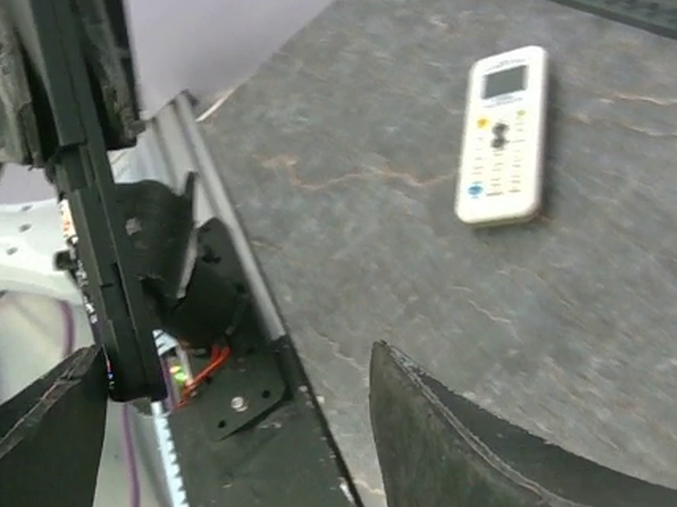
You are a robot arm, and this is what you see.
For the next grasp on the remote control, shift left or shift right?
Right
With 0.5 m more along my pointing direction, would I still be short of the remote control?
No
